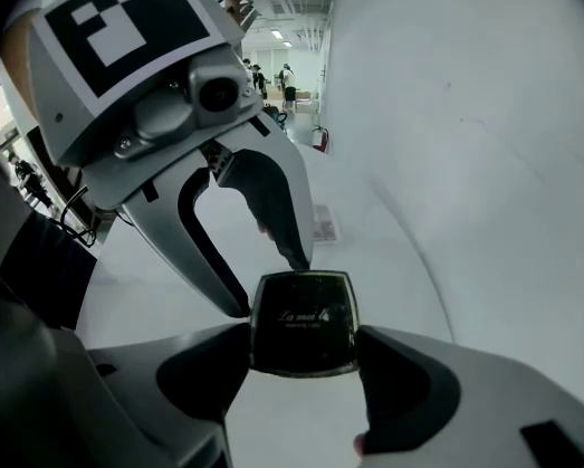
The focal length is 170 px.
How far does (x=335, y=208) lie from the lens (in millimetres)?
269

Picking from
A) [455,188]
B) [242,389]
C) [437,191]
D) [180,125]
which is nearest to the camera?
[180,125]

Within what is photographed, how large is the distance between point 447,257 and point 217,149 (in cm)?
26.2

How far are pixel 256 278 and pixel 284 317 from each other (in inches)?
4.43

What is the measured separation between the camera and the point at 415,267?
7.40 inches

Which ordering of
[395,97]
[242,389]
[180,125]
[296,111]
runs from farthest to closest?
[296,111]
[395,97]
[242,389]
[180,125]

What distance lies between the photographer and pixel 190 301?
0.602ft

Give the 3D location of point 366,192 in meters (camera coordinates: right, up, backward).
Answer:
(0.140, 0.080, -0.294)

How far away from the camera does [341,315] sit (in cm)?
8.9

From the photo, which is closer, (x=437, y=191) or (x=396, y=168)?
(x=437, y=191)

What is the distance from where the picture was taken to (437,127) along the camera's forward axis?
171 millimetres

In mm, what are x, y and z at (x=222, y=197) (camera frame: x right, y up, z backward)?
(-132, 70, -307)

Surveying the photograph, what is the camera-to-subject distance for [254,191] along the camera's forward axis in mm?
132

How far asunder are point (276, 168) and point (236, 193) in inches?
9.06

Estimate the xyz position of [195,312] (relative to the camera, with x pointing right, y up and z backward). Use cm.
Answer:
(-11.5, -9.1, -17.5)

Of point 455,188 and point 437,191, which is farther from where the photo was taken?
point 437,191

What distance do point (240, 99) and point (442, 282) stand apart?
0.275 m

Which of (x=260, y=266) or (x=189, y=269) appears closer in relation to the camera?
(x=189, y=269)

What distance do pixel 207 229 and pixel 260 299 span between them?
200 mm

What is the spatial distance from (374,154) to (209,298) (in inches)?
19.21

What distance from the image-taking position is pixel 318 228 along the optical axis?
0.789 ft

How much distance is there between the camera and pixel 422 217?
215 millimetres

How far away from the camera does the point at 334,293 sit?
0.096 metres
